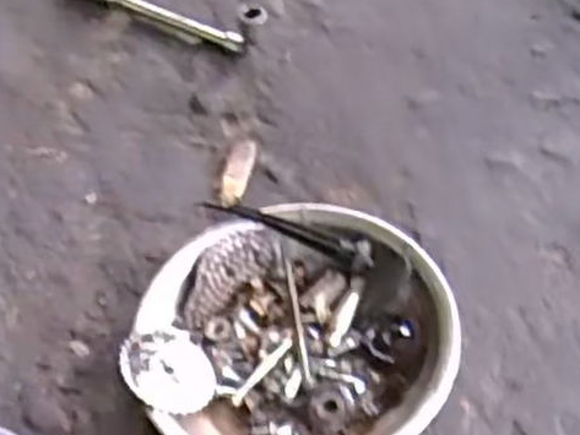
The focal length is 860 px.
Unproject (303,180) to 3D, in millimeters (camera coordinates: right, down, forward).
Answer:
(12, -29, 715)

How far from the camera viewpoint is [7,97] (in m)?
0.795

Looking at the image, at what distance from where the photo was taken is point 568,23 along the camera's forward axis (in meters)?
0.808

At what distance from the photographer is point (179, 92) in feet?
2.606

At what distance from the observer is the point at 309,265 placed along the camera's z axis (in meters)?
0.627

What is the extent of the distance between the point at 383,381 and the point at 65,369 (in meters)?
0.221

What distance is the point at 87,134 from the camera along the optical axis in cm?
76.5

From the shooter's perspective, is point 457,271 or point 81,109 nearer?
point 457,271

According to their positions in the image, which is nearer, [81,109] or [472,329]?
[472,329]

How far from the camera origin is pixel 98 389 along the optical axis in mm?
596

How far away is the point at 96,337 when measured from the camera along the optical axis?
2.052 feet

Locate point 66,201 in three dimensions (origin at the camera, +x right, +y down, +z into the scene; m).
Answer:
(-0.177, -0.011, 0.714)

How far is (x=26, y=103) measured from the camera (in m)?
0.793

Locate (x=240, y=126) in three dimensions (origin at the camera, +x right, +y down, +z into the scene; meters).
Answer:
(-0.041, -0.077, 0.766)

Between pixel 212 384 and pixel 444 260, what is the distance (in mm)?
201

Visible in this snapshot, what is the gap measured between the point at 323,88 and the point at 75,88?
221 millimetres

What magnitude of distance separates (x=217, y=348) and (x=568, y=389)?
242mm

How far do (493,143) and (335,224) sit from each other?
0.170m

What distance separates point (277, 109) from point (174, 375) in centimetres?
28.8

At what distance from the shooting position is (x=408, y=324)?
57.9cm

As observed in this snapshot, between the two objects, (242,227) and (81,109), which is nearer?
(242,227)
